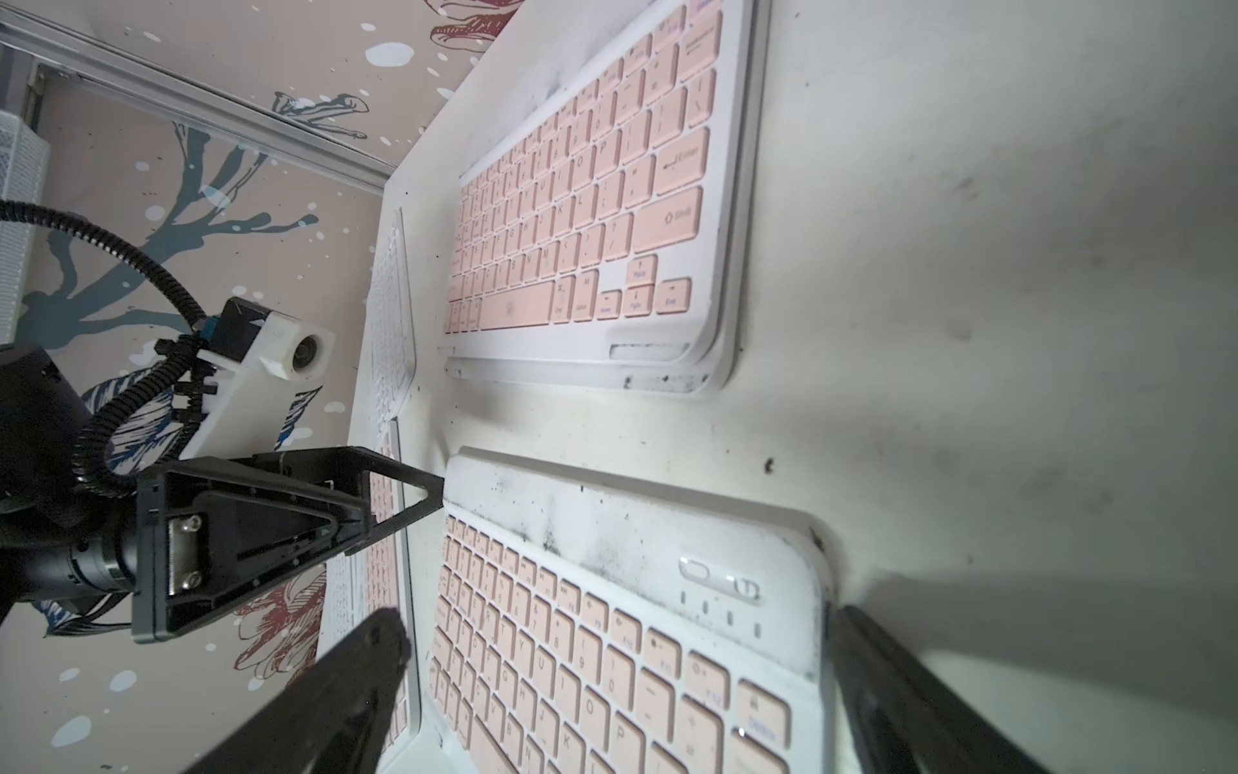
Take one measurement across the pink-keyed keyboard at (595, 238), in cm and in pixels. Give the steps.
Physical size ≈ 13.2 cm
Opposite edges: (585, 383), (609, 47)
Apparent size = sqrt((609 - 585)^2 + (383 - 47)^2) = 337 px
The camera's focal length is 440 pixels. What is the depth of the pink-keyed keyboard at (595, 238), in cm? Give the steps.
Depth = focal length * physical size / apparent size = 440 * 13.2 / 337 = 17.2 cm
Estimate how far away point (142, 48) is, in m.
0.490
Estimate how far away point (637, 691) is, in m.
0.137
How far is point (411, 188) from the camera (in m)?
0.495
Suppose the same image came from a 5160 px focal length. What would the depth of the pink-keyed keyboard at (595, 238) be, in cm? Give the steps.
Depth = focal length * physical size / apparent size = 5160 * 13.2 / 337 = 202.1 cm
